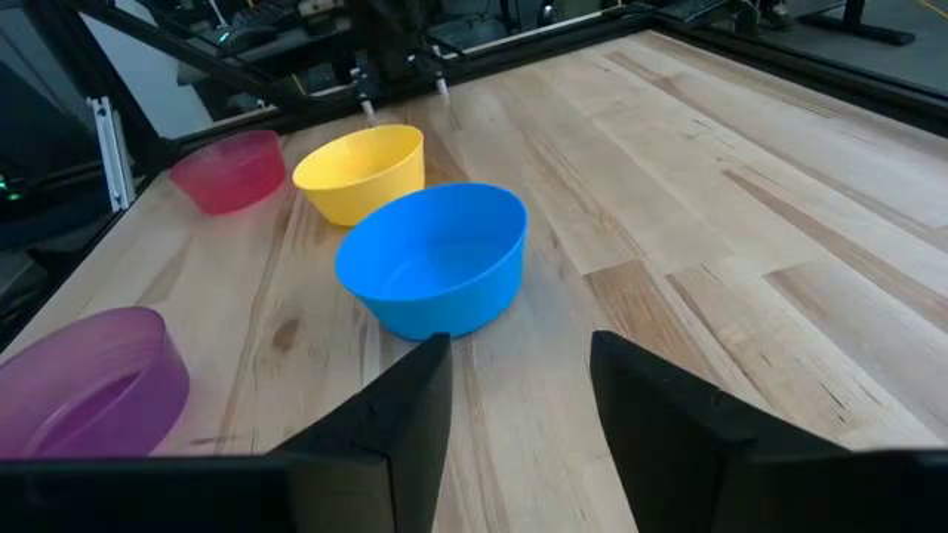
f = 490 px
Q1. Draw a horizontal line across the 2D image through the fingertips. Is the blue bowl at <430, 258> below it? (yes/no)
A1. No.

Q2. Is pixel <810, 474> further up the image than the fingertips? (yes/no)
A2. No.

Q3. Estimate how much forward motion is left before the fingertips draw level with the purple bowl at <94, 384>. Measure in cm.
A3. Still 17.3cm.

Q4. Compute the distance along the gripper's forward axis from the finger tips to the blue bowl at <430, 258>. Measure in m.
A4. 0.234m or so.

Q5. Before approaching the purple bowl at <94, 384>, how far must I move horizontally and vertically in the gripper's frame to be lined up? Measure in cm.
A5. The in-plane displacement from the gripper axis to the purple bowl at <94, 384> amounts to 26.8cm left and 12.7cm down.

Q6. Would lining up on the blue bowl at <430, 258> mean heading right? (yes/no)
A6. No.

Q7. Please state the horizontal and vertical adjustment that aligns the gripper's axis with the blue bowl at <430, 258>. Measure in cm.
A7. The sideways and vertical offset from the gripper's axis to the blue bowl at <430, 258> is 4.9cm left and 6.0cm down.

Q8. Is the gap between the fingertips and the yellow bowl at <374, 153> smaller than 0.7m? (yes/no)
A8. Yes.

